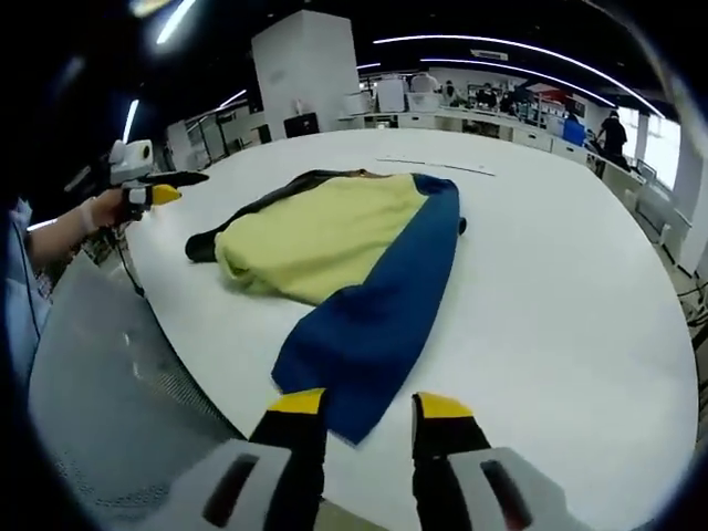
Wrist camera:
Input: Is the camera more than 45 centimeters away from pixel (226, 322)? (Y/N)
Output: N
